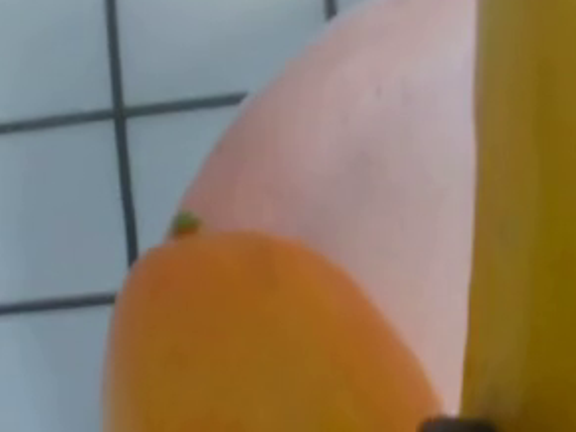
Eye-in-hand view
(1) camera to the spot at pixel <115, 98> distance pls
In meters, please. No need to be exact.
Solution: 0.26
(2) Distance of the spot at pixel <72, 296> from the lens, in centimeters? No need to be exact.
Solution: 26
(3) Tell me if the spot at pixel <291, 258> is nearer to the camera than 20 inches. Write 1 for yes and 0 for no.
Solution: 1
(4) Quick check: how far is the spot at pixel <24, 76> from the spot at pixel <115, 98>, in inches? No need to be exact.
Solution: 1
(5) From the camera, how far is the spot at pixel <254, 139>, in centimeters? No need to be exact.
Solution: 24
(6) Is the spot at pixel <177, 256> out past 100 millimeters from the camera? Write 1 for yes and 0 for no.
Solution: 1
